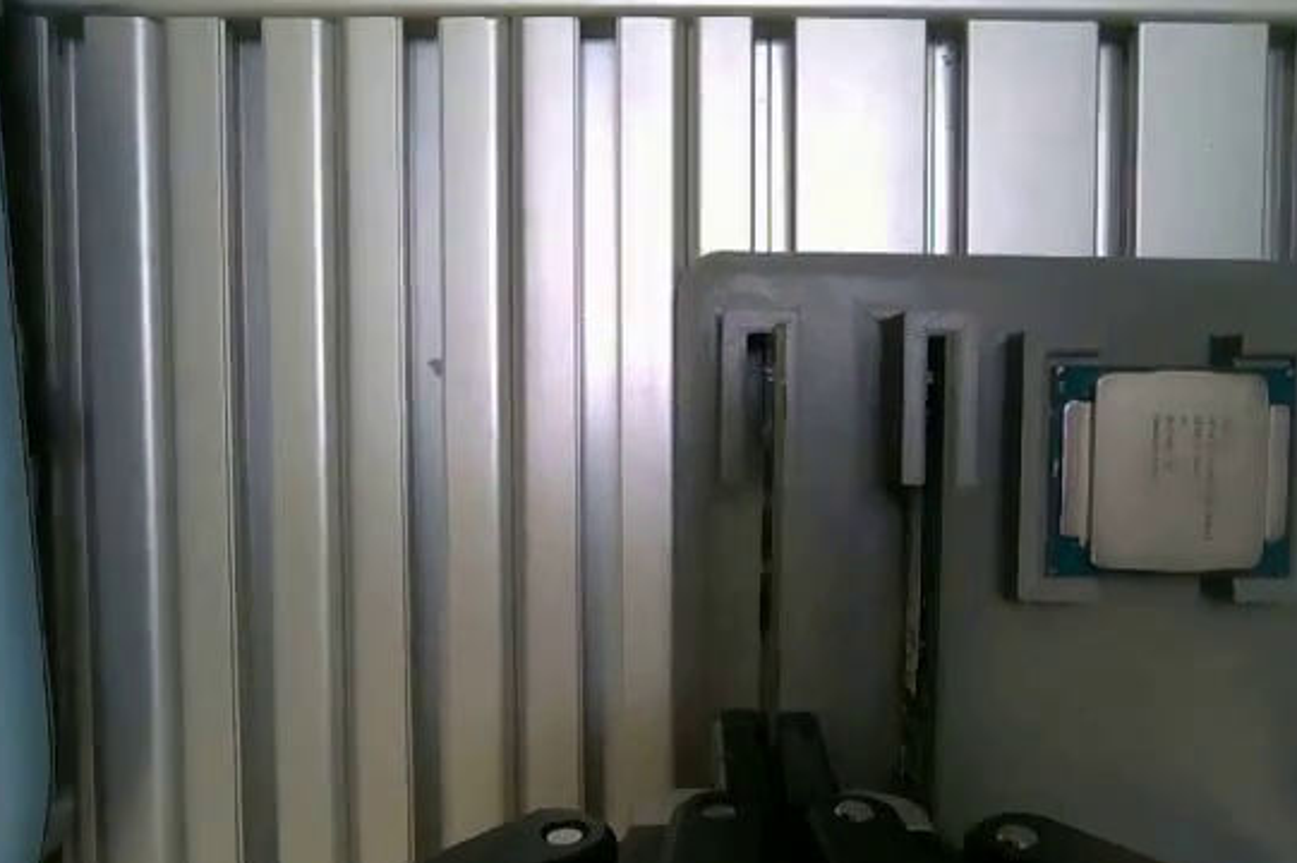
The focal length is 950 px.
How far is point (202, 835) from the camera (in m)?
0.219
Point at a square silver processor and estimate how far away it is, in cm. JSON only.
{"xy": [1178, 499], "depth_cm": 19.9}
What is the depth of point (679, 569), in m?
0.216
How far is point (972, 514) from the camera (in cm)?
21.2
